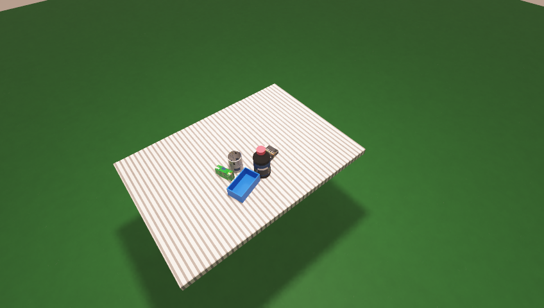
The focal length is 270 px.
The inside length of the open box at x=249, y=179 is 0.097 metres.
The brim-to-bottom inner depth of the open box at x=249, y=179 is 0.034 metres.
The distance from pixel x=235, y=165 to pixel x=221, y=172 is 0.052 metres.
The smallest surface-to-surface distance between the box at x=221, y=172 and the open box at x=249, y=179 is 0.022 metres.
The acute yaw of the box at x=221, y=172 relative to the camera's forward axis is 60°.
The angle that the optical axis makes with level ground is 50°.
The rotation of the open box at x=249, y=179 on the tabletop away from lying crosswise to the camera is 58°.
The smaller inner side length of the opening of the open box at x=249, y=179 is 0.054 metres.
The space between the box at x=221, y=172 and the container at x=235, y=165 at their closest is 0.014 metres.
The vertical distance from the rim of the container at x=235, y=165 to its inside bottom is 0.060 metres.
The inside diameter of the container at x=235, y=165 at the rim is 0.046 metres.
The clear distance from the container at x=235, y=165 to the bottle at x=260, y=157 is 0.043 metres.
